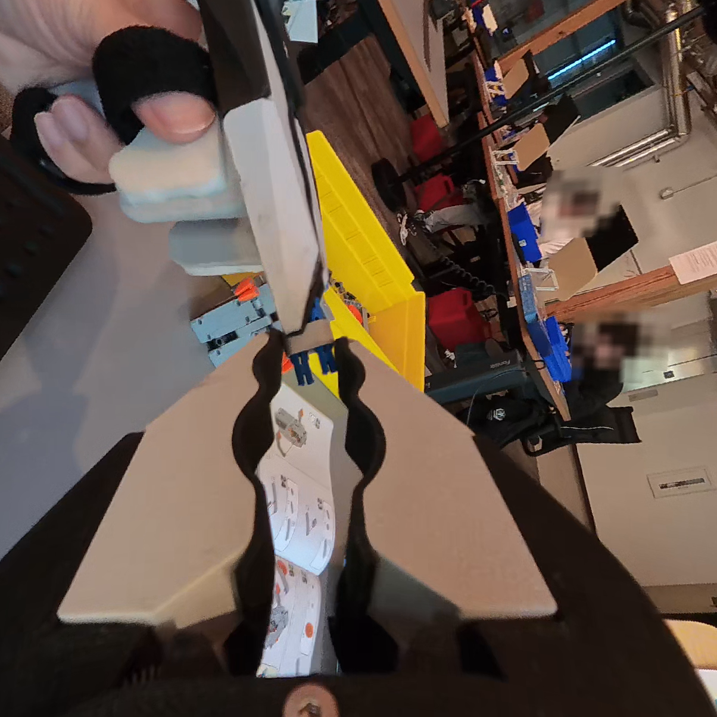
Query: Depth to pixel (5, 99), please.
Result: 110.7 cm
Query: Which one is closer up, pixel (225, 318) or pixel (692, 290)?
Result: pixel (225, 318)
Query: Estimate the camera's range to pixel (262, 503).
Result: 7.7 cm
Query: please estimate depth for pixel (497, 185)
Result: 321.9 cm
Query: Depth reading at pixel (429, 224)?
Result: 384.5 cm
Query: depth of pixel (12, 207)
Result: 29.7 cm
